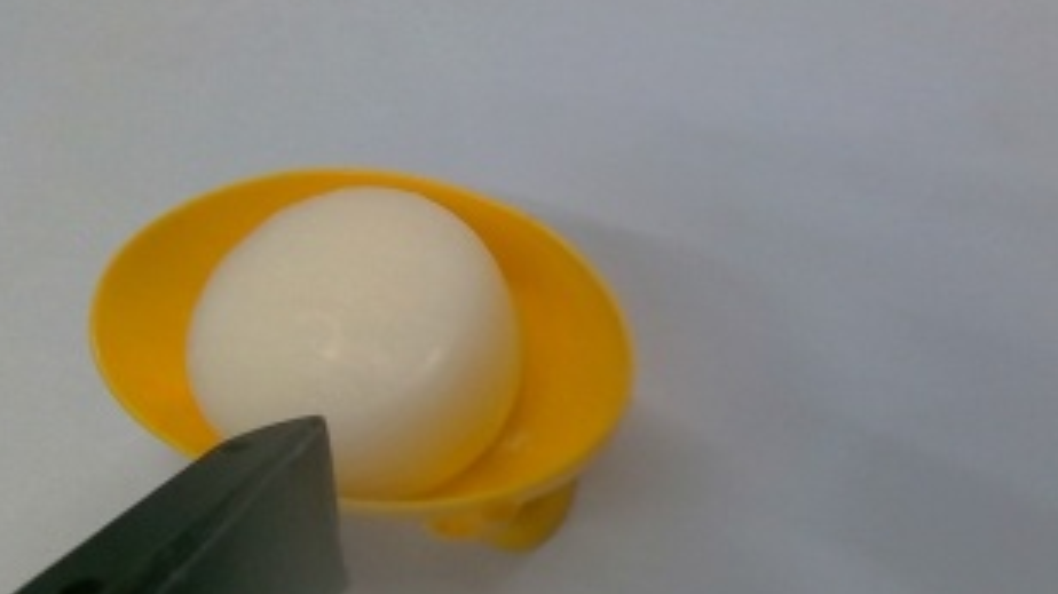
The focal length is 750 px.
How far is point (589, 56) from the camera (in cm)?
25.6
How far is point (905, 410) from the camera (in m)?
0.186
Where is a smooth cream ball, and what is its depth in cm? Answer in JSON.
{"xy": [355, 314], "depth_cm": 14.0}
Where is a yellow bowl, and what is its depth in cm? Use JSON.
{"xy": [506, 489], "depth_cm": 13.7}
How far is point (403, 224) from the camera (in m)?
0.151
